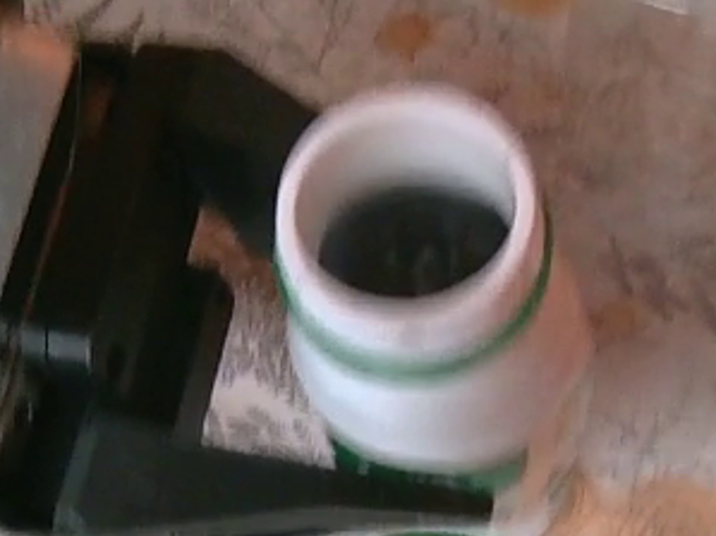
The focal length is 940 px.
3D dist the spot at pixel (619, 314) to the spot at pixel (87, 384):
19.9 centimeters
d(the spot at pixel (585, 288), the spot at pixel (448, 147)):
20.2 centimeters
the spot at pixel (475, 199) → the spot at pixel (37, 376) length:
9.1 centimeters
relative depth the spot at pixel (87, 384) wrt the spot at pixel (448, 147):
4.2 centimeters
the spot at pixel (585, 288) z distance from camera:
32.3 centimeters
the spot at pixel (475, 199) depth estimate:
14.4 centimeters
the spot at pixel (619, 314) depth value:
31.8 centimeters
